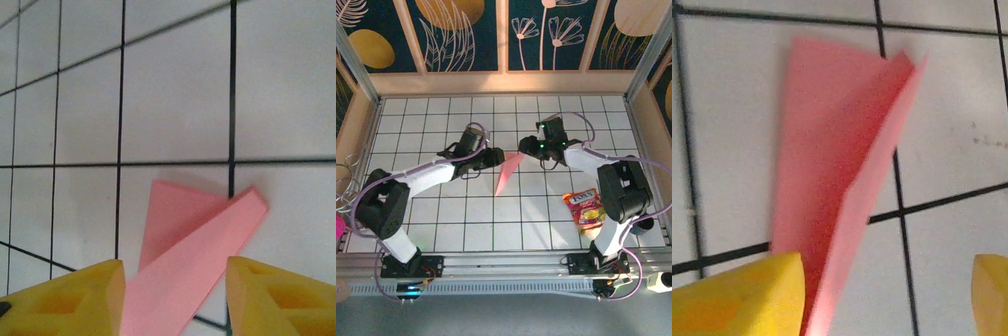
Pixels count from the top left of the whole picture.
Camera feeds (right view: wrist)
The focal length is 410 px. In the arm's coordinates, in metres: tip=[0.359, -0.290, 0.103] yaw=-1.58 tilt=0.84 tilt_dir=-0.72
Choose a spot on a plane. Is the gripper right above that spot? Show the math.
Plane: pixel (836, 175)
Where the gripper would land: (752, 232)
Gap right in the image ≈ 0.039 m
Gap up in the image ≈ 0.024 m
Image right, in the arm's axes = (cos(yaw), sin(yaw)) = (cos(-1.58), sin(-1.58)) = (-0.009, -1.000)
Image up, in the arm's axes = (-sin(yaw), cos(yaw)) = (1.000, -0.009)
Move = gap right × image right + gap up × image up = 0.039 × (-0.009, -1.000) + 0.024 × (1.000, -0.009) = (0.024, -0.039) m
Target = tip + move = (0.359, -0.290) + (0.024, -0.039) = (0.383, -0.329) m
Length of the move = √(0.024² + (-0.039)²) = 0.046 m
Lined up (within 0.02 m)? 0.046 ≥ 0.02, so no
